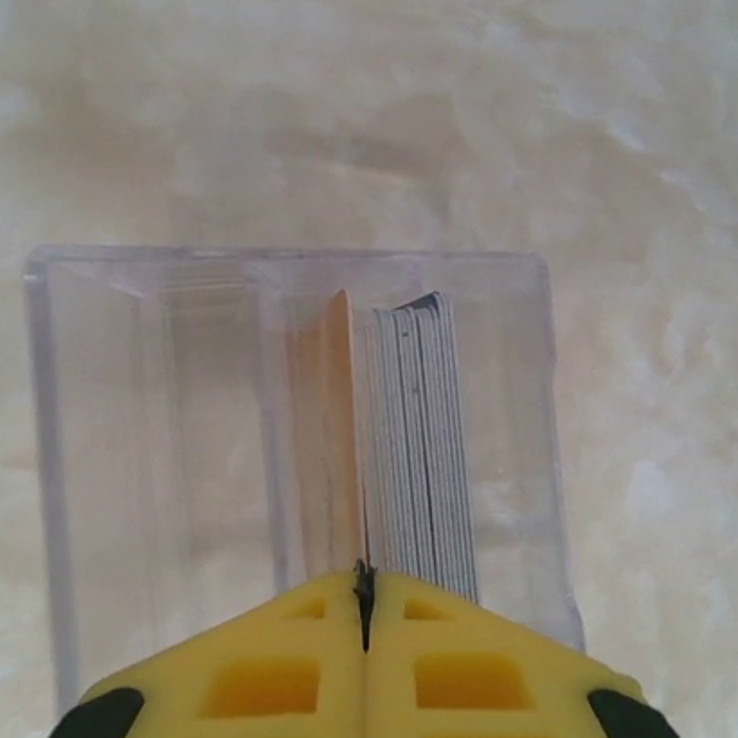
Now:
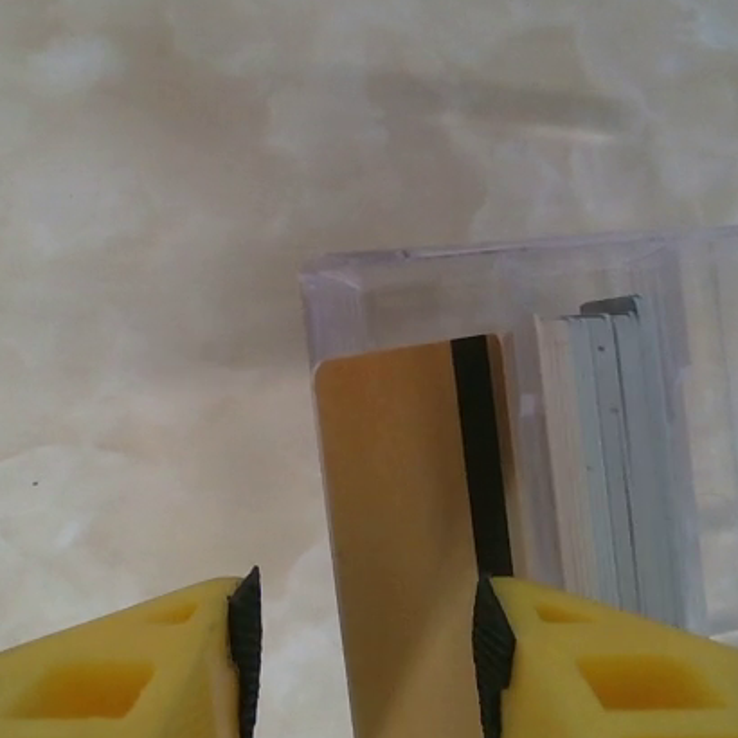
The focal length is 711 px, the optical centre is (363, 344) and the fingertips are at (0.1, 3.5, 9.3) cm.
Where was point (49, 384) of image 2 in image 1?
out of view
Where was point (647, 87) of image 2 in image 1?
[518, 147]
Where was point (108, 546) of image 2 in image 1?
[11, 560]
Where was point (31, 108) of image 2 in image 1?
out of view
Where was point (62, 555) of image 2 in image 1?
out of view
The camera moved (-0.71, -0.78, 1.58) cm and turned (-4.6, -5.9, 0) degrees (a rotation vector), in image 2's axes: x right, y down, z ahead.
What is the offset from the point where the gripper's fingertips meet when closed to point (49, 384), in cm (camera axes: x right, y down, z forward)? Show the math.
Match in image 1: out of view, so can't triangulate
Depth ≈ 14.7 cm
Right of the camera = (x − centre x) × depth ÷ focal length = (49 − 363) × 14.7 ÷ 711 = -6.5 cm
Down from the camera = (y − centre y) × depth ÷ focal length = (384 − 344) × 14.7 ÷ 711 = 0.8 cm
Offset = (right, down, depth) − fingertips = (-6.5, 0.8, 14.7) − (0.1, 3.5, 9.3) = (-6.6, -2.7, 5.4) cm
Between the fingers? no
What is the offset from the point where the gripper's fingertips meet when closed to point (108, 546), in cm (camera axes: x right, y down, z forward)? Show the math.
Match in image 1: (11, 560)
Lens distortion: small
Without the rotation = (11, 560) rotated by (4.6, 5.9, 0) degrees = (104, 491)
Parallax in y = 491 − 546 = -55 px
Pixels from centre = 491 − 344 = 147 px
Depth = (focal length × move down − pixels from centre × move ahead) ÷ parallax = (711 × (-0.78) − 147 × 1.58) ÷ (-55) = (-554.58 − 232.26) ÷ (-55) = -786.84 ÷ (-55) = 14.3 cm
Right of the camera = (x − centre x) × depth ÷ focal length = (108 − 363) × 14.3 ÷ 711 = -5.1 cm
Down from the camera = (y − centre y) × depth ÷ focal length = (546 − 344) × 14.3 ÷ 711 = 4.1 cm
Offset = (right, down, depth) − fingertips = (-5.1, 4.1, 14.3) − (0.1, 3.5, 9.3) = (-5.2, 0.6, 5.0) cm
Between the fingers? no
